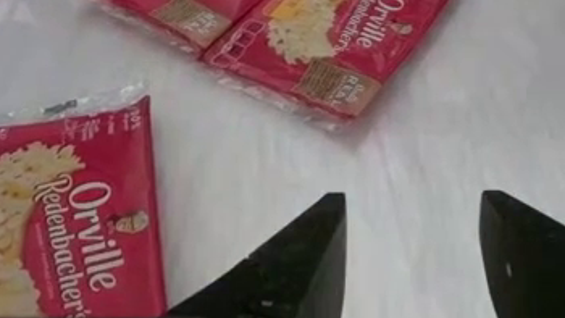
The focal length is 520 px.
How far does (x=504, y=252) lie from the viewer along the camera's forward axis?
8.7 cm

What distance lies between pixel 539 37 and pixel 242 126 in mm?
194

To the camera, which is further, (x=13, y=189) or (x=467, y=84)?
(x=467, y=84)

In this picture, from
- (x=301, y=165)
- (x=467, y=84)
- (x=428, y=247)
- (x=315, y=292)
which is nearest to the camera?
(x=315, y=292)

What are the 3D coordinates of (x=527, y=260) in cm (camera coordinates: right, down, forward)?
(3.8, 1.6, 7.8)

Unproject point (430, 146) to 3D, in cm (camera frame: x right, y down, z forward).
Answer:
(7.7, -0.7, 26.6)

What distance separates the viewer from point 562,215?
0.769ft

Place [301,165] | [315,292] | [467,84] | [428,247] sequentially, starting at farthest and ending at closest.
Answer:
[467,84]
[301,165]
[428,247]
[315,292]

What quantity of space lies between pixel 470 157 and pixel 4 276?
212 millimetres

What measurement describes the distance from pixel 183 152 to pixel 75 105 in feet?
0.22

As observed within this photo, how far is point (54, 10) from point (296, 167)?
8.11 inches

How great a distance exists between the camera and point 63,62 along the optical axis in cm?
32.6

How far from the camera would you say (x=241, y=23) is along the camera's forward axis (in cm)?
32.1

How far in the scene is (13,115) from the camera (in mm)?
297

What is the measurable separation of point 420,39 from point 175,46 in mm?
148

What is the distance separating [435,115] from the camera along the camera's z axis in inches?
10.95

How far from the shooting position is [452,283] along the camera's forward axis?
222 mm

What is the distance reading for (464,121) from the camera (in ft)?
0.90

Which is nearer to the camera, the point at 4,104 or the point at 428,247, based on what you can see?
the point at 428,247

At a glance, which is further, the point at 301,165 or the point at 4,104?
the point at 4,104

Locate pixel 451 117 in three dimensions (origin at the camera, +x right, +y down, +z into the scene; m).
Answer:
(0.092, -0.023, 0.276)

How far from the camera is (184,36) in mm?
317

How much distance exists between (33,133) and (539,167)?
0.25 meters
